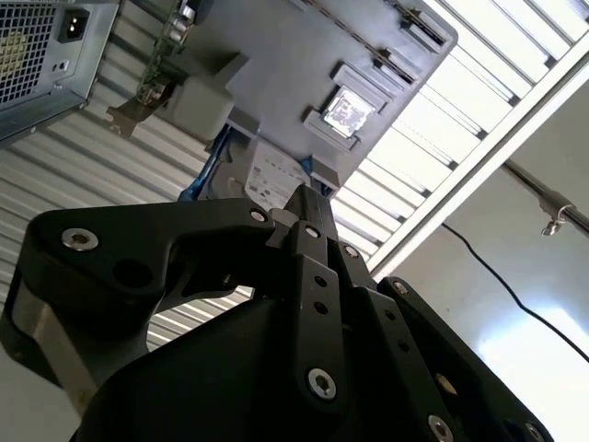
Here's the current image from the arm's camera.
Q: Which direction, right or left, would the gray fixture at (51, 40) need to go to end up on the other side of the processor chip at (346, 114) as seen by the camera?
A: right
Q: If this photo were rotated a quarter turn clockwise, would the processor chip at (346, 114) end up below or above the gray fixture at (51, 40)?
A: below
